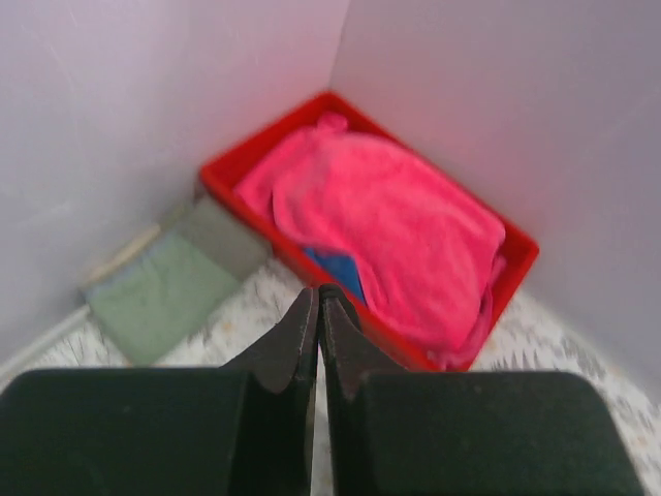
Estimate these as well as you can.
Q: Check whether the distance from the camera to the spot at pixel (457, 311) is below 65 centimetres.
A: Yes.
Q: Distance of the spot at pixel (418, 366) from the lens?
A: Looks like 47.7 centimetres.
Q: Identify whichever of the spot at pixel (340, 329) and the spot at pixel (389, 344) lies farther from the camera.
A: The spot at pixel (389, 344) lies farther out.
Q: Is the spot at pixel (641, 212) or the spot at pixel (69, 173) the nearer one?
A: Looks like the spot at pixel (69, 173).
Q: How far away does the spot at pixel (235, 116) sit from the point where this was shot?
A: Its depth is about 54.2 centimetres.
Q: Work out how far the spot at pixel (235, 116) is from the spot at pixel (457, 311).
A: Close to 38.7 centimetres.
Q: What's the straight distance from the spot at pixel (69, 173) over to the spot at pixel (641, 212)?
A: About 64.9 centimetres.
